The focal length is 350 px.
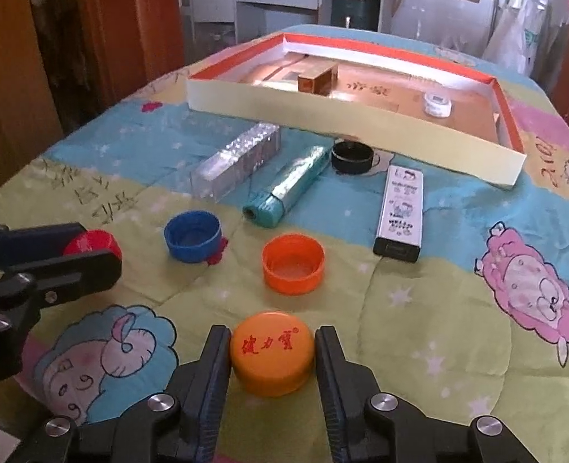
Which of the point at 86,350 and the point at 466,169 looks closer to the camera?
the point at 86,350

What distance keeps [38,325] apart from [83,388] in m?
0.05

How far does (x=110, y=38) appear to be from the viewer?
31.2 centimetres

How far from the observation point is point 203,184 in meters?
0.21

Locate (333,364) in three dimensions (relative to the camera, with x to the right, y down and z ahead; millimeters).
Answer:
(14, 38, 93)

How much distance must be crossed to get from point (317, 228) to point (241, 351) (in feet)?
0.33

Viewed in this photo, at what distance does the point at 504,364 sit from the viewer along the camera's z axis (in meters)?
0.13

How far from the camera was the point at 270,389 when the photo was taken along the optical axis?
10.6 cm

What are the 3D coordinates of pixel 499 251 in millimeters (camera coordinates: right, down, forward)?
(131, 11, 183)

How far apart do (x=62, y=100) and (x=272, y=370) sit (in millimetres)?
347

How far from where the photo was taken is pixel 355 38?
584 millimetres

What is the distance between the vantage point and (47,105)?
274mm

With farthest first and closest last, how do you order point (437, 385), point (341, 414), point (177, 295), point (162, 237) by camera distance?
point (162, 237) → point (177, 295) → point (437, 385) → point (341, 414)

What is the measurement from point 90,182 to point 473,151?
28.5 centimetres

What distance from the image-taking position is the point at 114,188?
8.79 inches

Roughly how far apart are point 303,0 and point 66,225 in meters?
1.85

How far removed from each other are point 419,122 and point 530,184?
111 mm

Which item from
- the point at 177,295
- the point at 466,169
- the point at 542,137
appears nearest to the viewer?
the point at 177,295

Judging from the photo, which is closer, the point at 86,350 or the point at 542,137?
the point at 86,350

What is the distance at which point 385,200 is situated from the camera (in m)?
0.20

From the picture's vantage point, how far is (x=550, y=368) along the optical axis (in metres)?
0.13

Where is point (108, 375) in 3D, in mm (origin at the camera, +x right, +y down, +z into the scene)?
(-77, 62, 129)

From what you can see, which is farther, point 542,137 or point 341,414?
point 542,137
